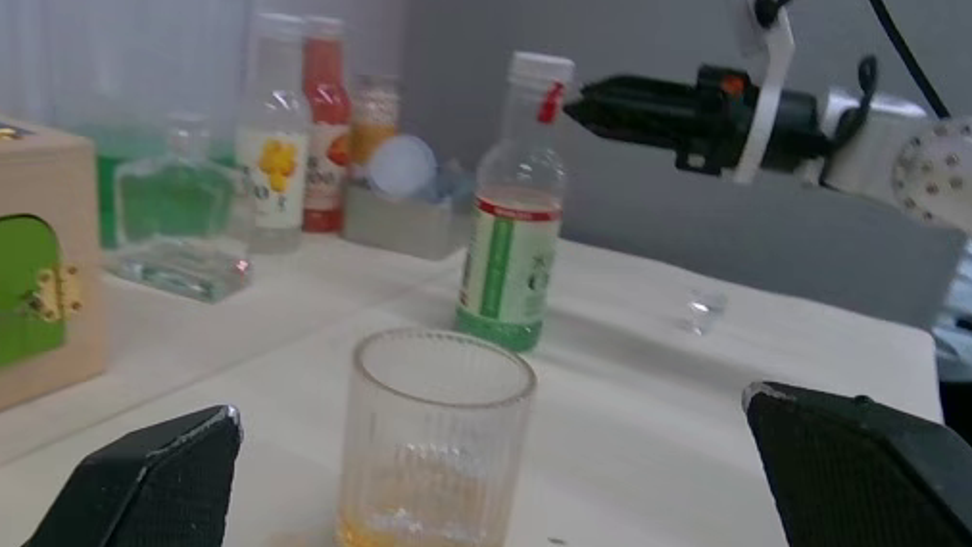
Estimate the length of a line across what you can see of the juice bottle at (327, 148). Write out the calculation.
Actual span: about 19.4 cm
Edge pixels: (327, 18), (327, 231)
Span in the image = 231 - 18 = 213 px
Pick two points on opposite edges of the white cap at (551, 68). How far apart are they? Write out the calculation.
Actual span: about 3.9 cm
Edge pixels: (512, 65), (573, 71)
Span in the image = sqrt((573 - 512)^2 + (71 - 65)^2) = 61 px
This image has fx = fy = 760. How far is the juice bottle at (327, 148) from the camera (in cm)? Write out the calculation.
Depth = focal length * actual span / span in the image = 760 * 19.4 / 213 = 69.2 cm
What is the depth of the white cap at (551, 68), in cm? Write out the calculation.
Depth = focal length * actual span / span in the image = 760 * 3.9 / 61 = 48.6 cm
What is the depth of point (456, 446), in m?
0.262
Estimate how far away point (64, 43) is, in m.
0.521
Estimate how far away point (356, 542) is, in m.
0.285
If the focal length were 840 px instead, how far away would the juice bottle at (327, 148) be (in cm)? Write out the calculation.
Depth = focal length * actual span / span in the image = 840 * 19.4 / 213 = 76.5 cm
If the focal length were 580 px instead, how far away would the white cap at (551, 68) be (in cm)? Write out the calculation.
Depth = focal length * actual span / span in the image = 580 * 3.9 / 61 = 37.1 cm
